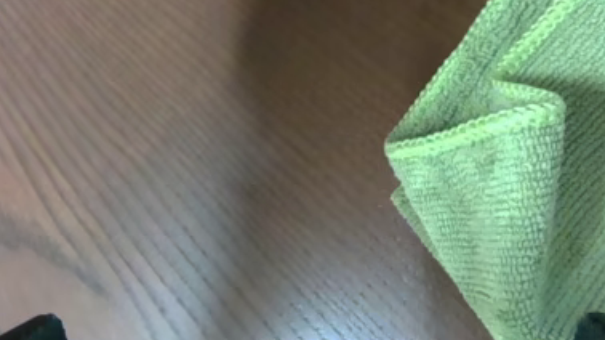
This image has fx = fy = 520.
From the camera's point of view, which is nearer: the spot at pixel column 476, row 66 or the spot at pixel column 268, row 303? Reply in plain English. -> The spot at pixel column 476, row 66, it seems.
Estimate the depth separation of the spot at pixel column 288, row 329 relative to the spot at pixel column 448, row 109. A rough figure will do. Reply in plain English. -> 4 cm behind.
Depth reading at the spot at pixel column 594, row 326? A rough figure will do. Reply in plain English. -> 9 cm, roughly.
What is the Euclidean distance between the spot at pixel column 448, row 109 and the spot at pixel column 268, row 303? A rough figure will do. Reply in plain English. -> Around 10 cm.
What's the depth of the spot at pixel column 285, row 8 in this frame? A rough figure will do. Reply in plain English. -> 21 cm from the camera.
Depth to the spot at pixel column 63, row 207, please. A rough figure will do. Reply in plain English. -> It's roughly 24 cm from the lens.
